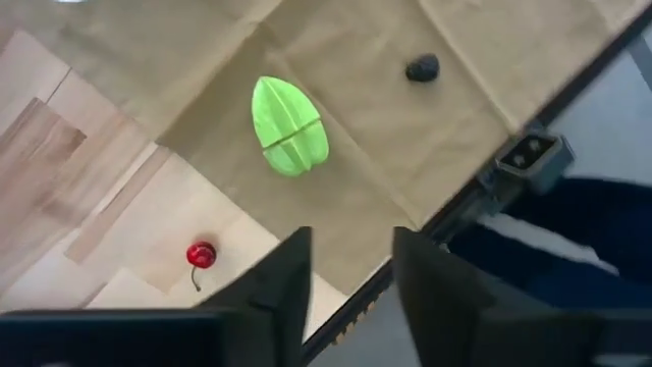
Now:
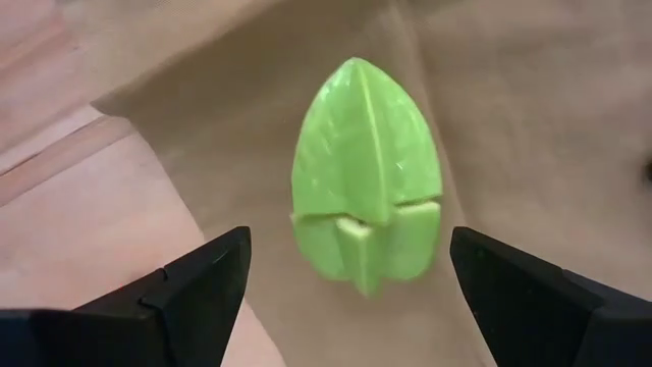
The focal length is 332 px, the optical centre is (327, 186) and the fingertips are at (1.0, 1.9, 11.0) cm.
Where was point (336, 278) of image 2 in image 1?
[293, 173]
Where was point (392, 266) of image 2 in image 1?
[314, 156]
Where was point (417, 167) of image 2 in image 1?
[304, 108]
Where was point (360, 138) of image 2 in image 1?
[276, 105]
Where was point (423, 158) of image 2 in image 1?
[305, 104]
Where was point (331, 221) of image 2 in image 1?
[279, 144]
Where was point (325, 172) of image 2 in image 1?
[268, 123]
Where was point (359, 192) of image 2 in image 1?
[284, 124]
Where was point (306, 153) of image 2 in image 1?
[257, 120]
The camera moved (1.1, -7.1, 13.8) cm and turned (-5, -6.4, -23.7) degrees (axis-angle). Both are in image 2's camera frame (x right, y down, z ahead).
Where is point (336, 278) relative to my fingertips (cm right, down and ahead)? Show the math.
Same point in image 1: (293, 173)
Lens distortion: small
Corrected for the turn = (293, 173) rotated by (5, 6.4, 23.7) degrees = (343, 140)
Parallax in y = 140 − 278 = -138 px
Pixels from centre = 140 − 186 = -46 px
Depth = (focal length × move down − pixels from centre × move ahead) / parallax = (332 × (-7.1) − (-46) × 13.8) / (-138) = (-2357.2 − (-634.8)) / (-138) = -1722.4 / (-138) = 12.5 cm
Right of the camera = (x − centre x) × depth / focal length = (336 − 327) × 12.5 / 332 = 0.3 cm
Down from the camera = (y − centre y) × depth / focal length = (278 − 186) × 12.5 / 332 = 3.5 cm
Offset = (right, down, depth) − fingertips = (0.3, 3.5, 12.5) − (1.0, 1.9, 11.0) = (-0.7, 1.6, 1.5) cm
Is that point where the fingertips would close? no
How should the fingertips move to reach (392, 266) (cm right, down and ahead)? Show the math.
Same point in image 1: (314, 156)
Lens distortion: small
Corrected for the turn = (314, 156) rotated by (5, 6.4, 23.7) degrees = (370, 132)
Parallax in y = 132 − 266 = -134 px
Pixels from centre = 132 − 186 = -54 px
Depth = (focal length × move down − pixels from centre × move ahead) / parallax = (332 × (-7.1) − (-54) × 13.8) / (-134) = (-2357.2 − (-745.2)) / (-134) = -1612 / (-134) = 12.0 cm
Right of the camera = (x − centre x) × depth / focal length = (392 − 327) × 12.0 / 332 = 2.3 cm
Down from the camera = (y − centre y) × depth / focal length = (266 − 186) × 12.0 / 332 = 2.9 cm
Offset = (right, down, depth) − fingertips = (2.3, 2.9, 12.0) − (1.0, 1.9, 11.0) = (1.3, 1.0, 1.0) cm
Is that point where the fingertips would close? maybe
